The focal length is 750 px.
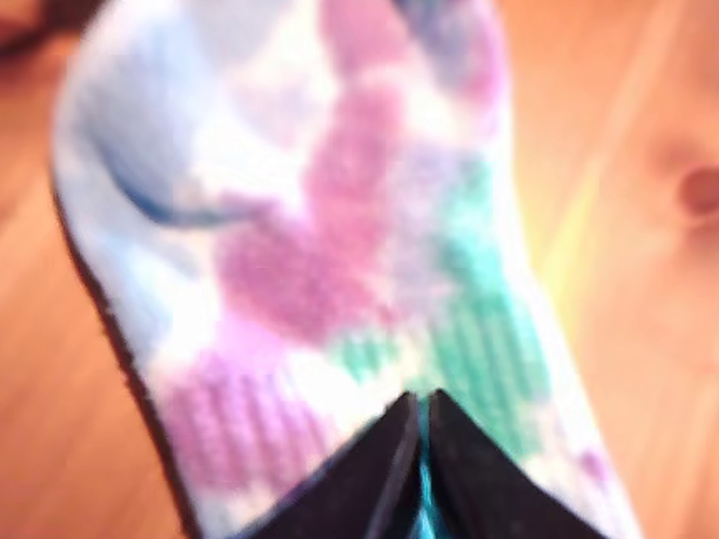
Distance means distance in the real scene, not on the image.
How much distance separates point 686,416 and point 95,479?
0.11 m

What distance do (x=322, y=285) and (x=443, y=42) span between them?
0.194 ft

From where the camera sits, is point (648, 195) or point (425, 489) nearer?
point (425, 489)

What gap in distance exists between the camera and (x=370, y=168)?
14.8 centimetres

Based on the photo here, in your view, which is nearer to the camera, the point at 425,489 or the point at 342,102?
the point at 425,489

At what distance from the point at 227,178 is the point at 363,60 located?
3.9cm

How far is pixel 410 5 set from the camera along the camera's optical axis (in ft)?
0.52

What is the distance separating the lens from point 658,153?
0.545 ft

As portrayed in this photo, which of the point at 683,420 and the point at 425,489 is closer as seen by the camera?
the point at 425,489

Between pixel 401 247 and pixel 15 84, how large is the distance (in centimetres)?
7.7

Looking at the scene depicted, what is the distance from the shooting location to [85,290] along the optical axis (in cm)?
13.7

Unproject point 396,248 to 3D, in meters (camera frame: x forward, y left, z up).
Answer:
(0.145, -0.007, 0.004)

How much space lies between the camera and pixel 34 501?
0.421 feet

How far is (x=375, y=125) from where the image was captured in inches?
5.96

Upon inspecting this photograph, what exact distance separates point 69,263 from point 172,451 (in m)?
0.04

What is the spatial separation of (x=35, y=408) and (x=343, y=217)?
0.205ft

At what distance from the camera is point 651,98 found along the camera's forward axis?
169mm

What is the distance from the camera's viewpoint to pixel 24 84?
0.470 feet

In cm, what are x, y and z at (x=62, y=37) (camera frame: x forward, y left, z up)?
(14.6, 5.6, 4.4)

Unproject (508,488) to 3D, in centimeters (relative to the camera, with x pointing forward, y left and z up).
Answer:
(9.5, -1.9, -2.8)

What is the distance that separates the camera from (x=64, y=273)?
137 millimetres
